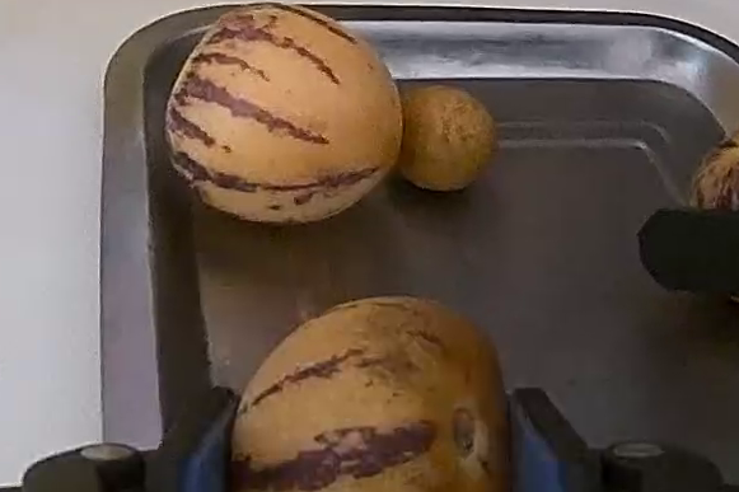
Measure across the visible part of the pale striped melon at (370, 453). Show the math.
True size: about 3.9 cm
Endpoints: (233, 453), (506, 453)
Apparent size = 506 - 233 = 273 px
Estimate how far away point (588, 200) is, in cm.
24.8
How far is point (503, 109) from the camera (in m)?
0.274
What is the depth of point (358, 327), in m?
0.137
